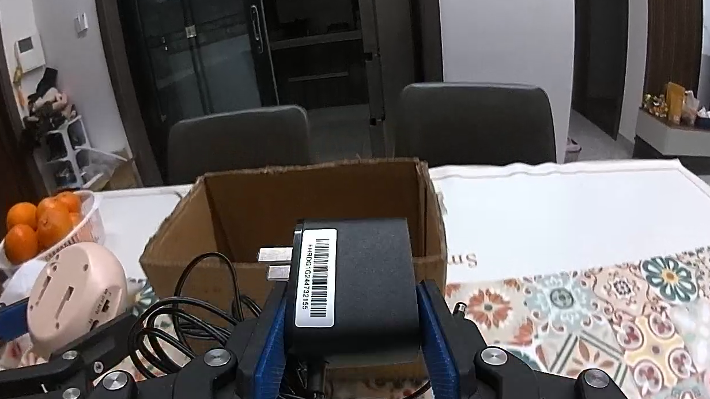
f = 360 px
Edge to edge, the black power adapter spans 3.9 cm.
In the comparison between the cardboard box and the black power adapter, the closer to the camera is the black power adapter.
The straight-line distance between the black power adapter near [352, 301] and the cardboard box near [234, 213] is 30.2 cm.
